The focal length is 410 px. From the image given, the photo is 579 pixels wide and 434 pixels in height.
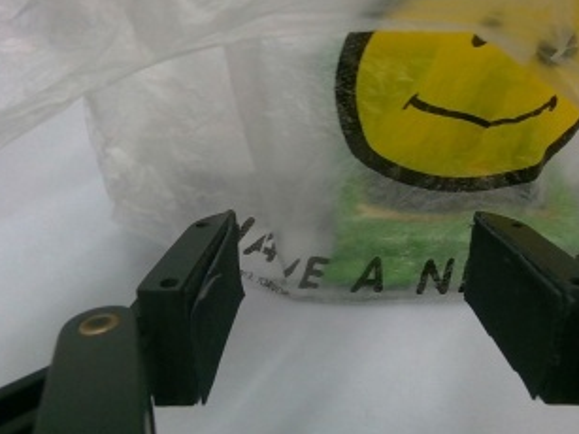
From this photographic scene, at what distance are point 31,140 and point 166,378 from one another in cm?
18.0

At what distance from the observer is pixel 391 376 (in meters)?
0.153

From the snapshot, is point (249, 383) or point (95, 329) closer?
point (95, 329)

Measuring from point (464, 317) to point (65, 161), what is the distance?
7.68 inches

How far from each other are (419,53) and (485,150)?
51 millimetres

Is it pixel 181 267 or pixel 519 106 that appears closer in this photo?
pixel 181 267

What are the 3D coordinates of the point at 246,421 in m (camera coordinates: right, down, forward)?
(-0.015, 0.072, 0.145)

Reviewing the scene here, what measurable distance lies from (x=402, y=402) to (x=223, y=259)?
9.9 cm

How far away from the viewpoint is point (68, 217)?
0.186 m

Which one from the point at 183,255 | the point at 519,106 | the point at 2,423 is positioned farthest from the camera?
the point at 519,106

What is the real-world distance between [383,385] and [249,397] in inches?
1.95

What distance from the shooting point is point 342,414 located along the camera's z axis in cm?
14.6

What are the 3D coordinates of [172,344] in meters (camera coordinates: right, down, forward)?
(-0.020, 0.022, 0.073)

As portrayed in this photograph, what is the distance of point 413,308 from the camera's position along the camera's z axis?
168mm

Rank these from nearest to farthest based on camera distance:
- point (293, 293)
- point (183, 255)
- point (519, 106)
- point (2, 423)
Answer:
point (2, 423)
point (183, 255)
point (519, 106)
point (293, 293)

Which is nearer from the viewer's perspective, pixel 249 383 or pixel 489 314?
pixel 489 314

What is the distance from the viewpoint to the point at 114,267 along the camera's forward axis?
17.4cm

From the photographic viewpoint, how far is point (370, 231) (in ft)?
0.564

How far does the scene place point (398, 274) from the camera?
170 mm

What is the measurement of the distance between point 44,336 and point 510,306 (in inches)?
6.30

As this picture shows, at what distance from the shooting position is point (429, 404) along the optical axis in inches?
5.82

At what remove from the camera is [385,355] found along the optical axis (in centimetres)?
15.7

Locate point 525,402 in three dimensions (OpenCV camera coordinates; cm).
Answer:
(9.0, 7.1, 14.9)
